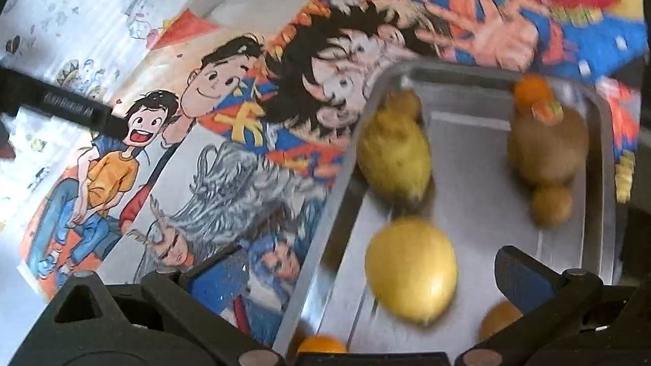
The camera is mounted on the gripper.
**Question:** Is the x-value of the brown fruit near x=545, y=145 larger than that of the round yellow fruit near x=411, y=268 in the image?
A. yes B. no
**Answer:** A

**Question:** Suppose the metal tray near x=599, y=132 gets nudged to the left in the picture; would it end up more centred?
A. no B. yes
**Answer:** B

